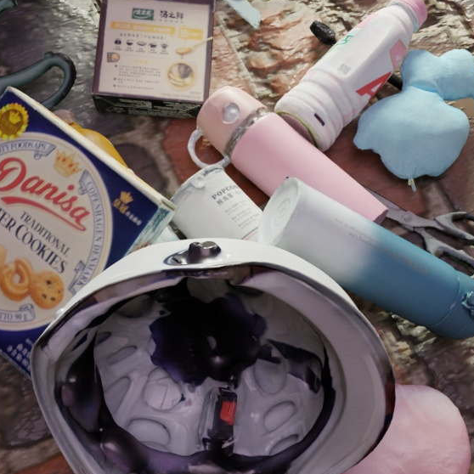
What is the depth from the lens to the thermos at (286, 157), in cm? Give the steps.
Opposite edges: (215, 90), (380, 223)
Physical size across the line of sight ≈ 20.2 cm
Size in pixels = √((380 - 215)² + (223 - 90)²) = 212 px
Focal length ≈ 780 px
Depth = focal length · physical size / size in pixels = 780 · 20.2 / 212 = 74.3 cm
